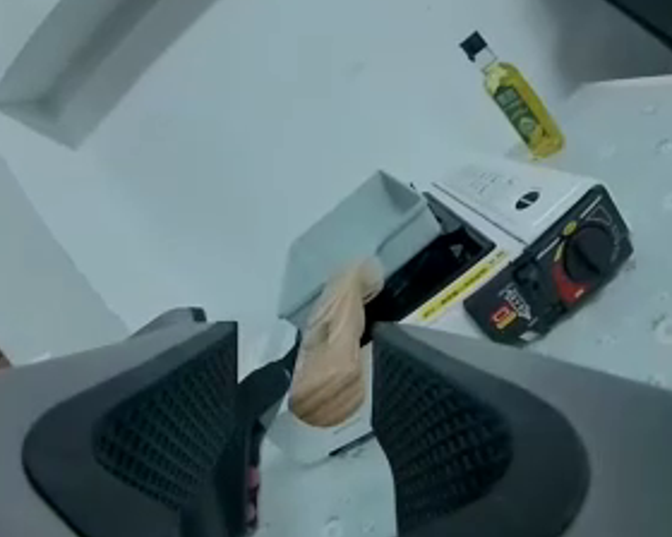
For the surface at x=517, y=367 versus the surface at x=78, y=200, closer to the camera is the surface at x=517, y=367.
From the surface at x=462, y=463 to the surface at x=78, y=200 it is 75.9 centimetres.
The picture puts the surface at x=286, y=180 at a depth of 65.7 centimetres.
